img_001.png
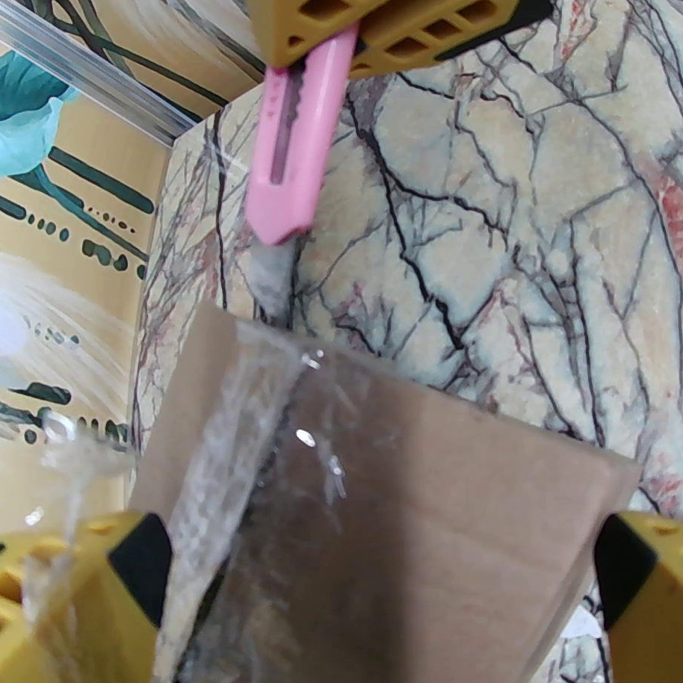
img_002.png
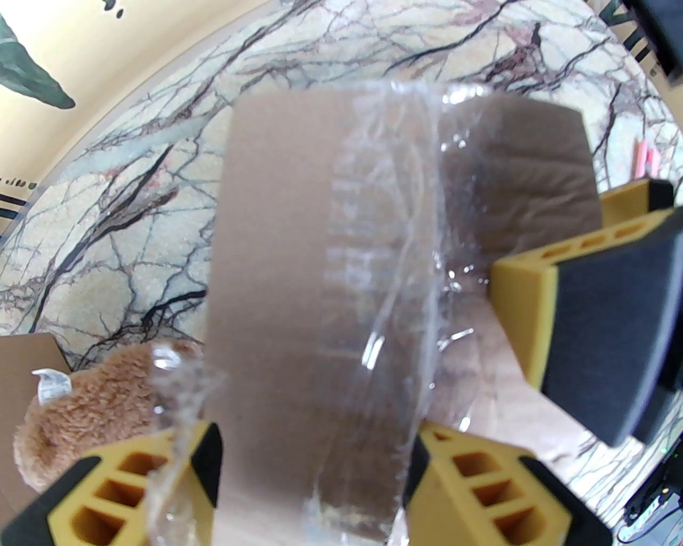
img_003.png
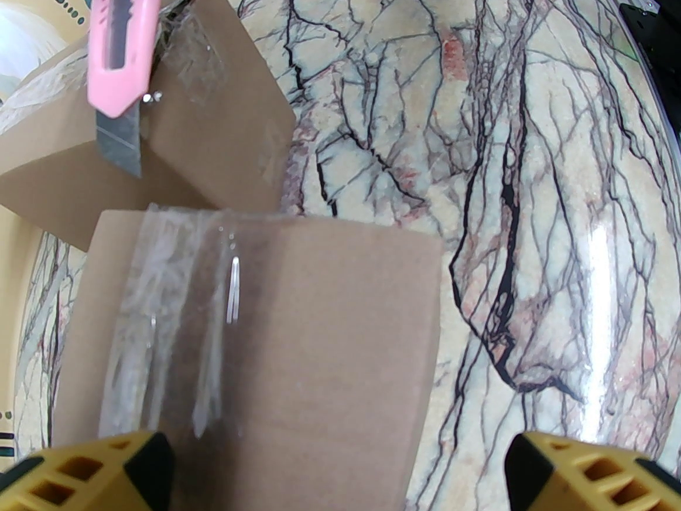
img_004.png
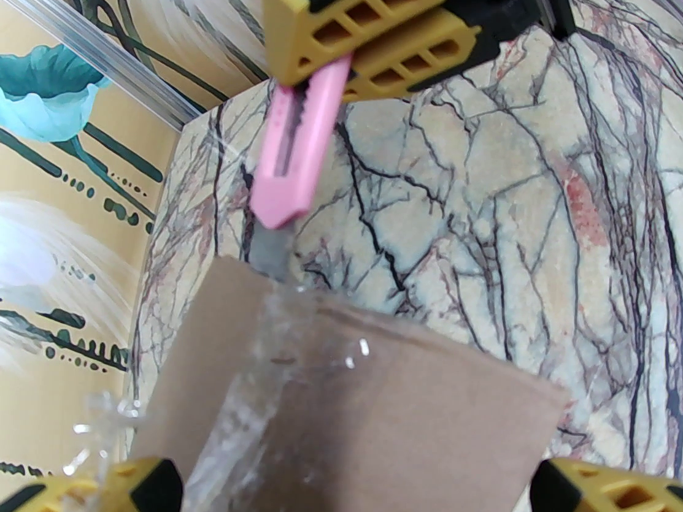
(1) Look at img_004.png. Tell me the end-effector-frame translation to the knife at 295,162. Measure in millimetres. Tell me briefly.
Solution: 11 millimetres to the left, 60 millimetres up and 66 millimetres forward to get there.
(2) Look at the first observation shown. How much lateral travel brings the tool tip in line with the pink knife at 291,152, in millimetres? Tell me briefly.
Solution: Close to 15 millimetres to the left.
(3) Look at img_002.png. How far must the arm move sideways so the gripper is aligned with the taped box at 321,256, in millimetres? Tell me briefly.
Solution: My estimate is 9 millimetres to the right.
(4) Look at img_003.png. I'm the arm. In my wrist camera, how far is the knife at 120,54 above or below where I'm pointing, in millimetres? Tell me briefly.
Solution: I'd say 100 millimetres up.
